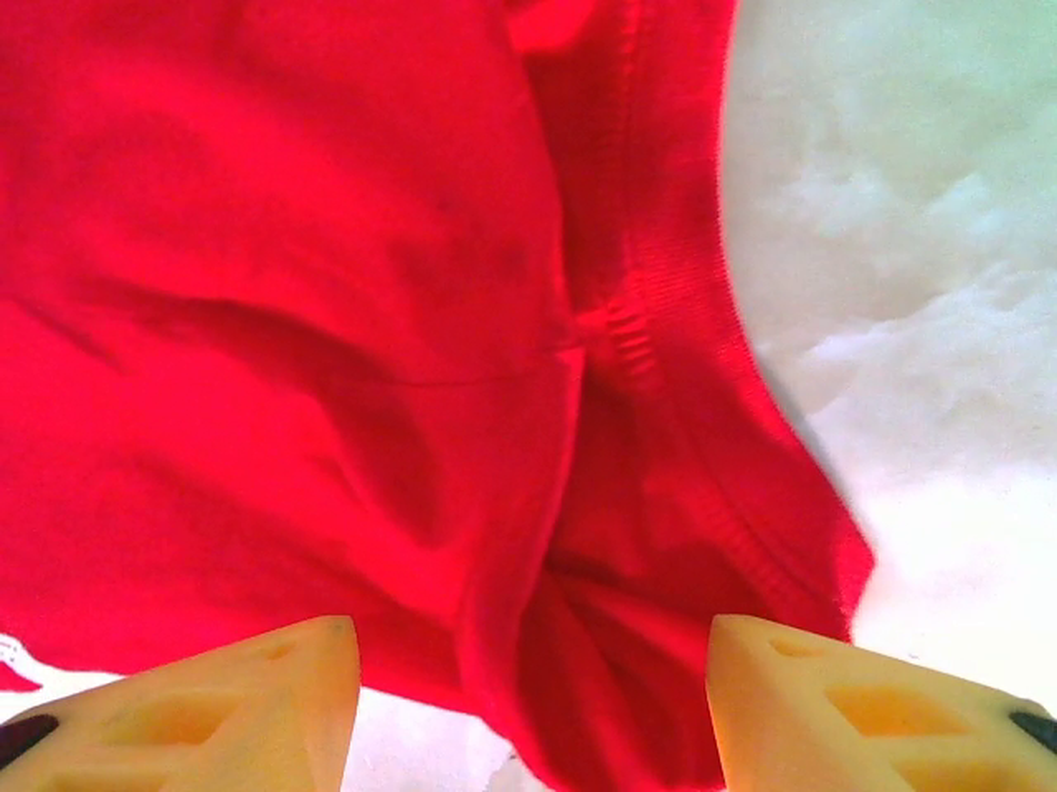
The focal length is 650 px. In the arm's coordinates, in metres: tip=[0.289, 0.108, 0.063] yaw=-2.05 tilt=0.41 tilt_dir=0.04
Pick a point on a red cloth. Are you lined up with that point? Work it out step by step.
Red cloth: at (372, 342)
Spot straight below the gripper: (579, 541)
Offset right in the picture ≈ -0.045 m
Offset up in the picture ≈ 0.044 m
Picture right, in the arm's axes = (cos(yaw), sin(yaw)) = (cos(-2.05), sin(-2.05)) = (-0.461, -0.887)
Picture up, in the arm's axes = (-sin(yaw), cos(yaw)) = (0.887, -0.461)
Move = offset right * picture right + offset up * picture up = -0.045 * (-0.461, -0.887) + 0.044 * (0.887, -0.461) = (0.060, 0.020) m
New position = tip + move = (0.289, 0.108) + (0.060, 0.020) = (0.349, 0.128) m
Length of the move = sqrt(0.060^2 + 0.020^2) = 0.063 m
Lined up (within 0.02 m)? 0.063 >= 0.02, so no
